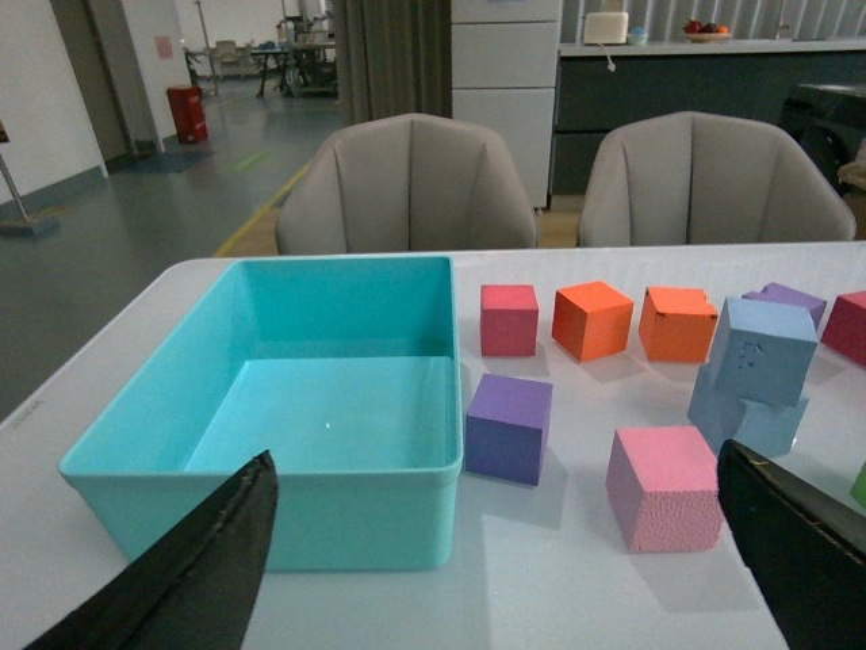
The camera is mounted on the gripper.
State the lateral offset of the blue block located at (765, 341) with respect to the gripper tips. Give it in cm. right by 23.4 centimetres
Along the approach vector, what's the offset from the TCP to the blue block located at (765, 341) in cm? ~25.8 centimetres
